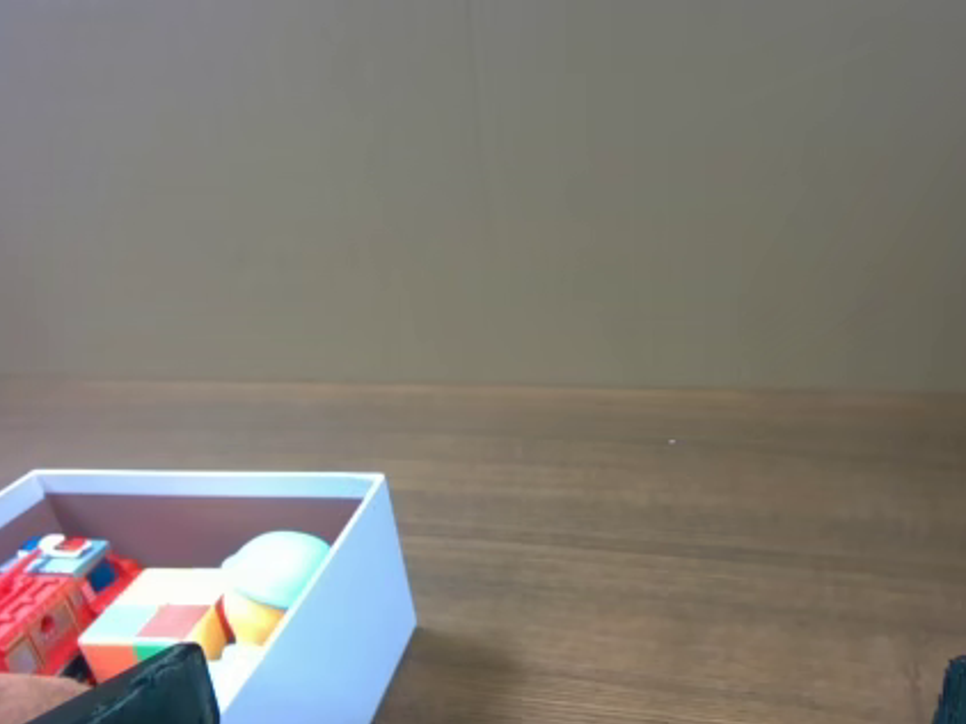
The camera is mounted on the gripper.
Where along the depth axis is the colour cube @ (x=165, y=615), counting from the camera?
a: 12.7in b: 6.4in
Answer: a
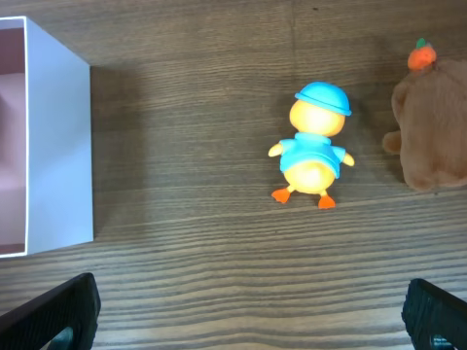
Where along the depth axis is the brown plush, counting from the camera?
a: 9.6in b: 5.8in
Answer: a
